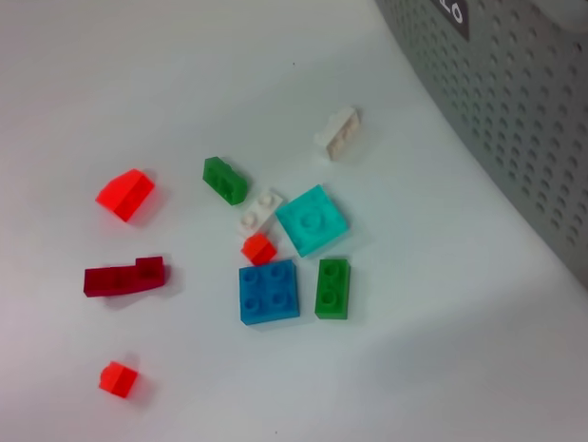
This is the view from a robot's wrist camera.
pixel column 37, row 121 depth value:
17.6 in.
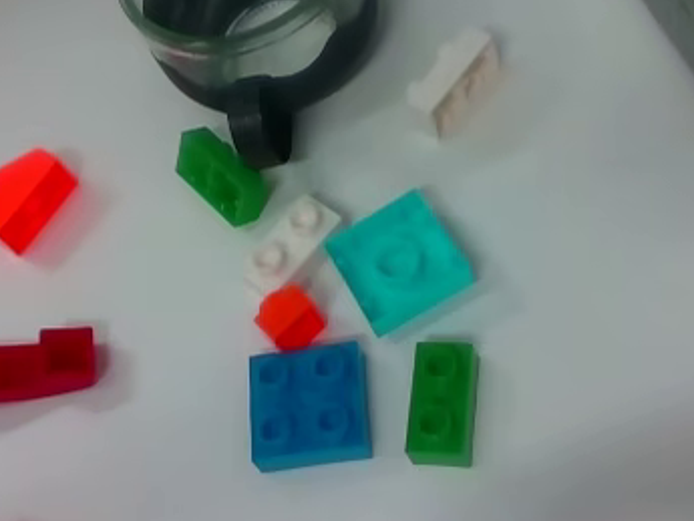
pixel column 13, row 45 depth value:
17.0 in.
